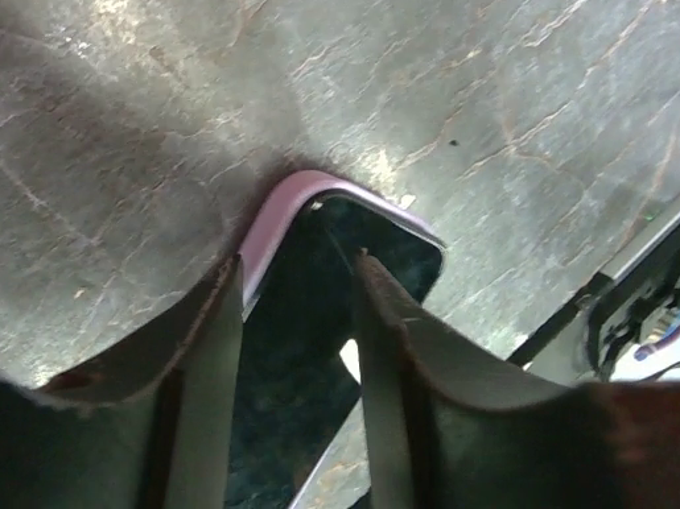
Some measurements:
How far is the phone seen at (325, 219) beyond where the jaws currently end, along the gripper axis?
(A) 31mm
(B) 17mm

(B)

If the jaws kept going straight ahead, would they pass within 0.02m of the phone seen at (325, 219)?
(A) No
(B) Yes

(B)

